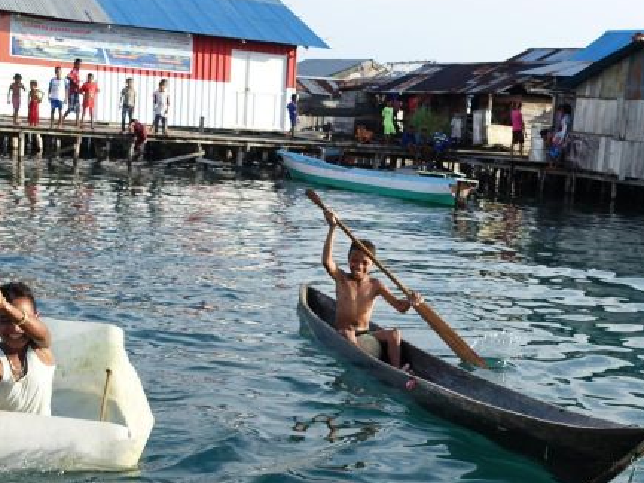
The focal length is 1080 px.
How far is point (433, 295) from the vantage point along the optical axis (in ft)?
51.4

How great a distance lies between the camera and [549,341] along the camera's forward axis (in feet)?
41.8

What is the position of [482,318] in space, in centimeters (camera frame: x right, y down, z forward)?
(211, 101, 1404)

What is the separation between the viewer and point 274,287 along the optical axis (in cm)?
1557

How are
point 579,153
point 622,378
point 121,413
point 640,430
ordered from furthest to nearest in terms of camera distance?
point 579,153, point 622,378, point 121,413, point 640,430

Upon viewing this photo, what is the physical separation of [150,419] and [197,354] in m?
3.40

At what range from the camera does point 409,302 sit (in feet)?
34.4

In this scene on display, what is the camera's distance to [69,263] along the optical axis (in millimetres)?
16170

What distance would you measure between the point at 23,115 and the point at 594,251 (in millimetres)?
20323

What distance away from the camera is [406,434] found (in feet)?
29.1

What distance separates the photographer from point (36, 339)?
751cm

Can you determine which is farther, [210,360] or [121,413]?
[210,360]

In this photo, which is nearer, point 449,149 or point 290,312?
point 290,312

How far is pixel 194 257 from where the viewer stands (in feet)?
58.2

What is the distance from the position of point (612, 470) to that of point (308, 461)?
232cm

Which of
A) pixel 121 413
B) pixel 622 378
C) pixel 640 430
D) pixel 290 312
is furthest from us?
pixel 290 312

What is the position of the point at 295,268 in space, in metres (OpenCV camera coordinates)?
(-0.43, 0.44, 17.62)

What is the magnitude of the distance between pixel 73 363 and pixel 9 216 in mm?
13061

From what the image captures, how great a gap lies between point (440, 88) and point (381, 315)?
95.0 ft

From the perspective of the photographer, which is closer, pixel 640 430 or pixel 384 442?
pixel 640 430

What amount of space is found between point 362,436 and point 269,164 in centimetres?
2952

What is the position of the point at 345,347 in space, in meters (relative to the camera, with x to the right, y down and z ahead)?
(0.24, 1.04, 10.64)

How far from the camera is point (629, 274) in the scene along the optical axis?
61.3 ft
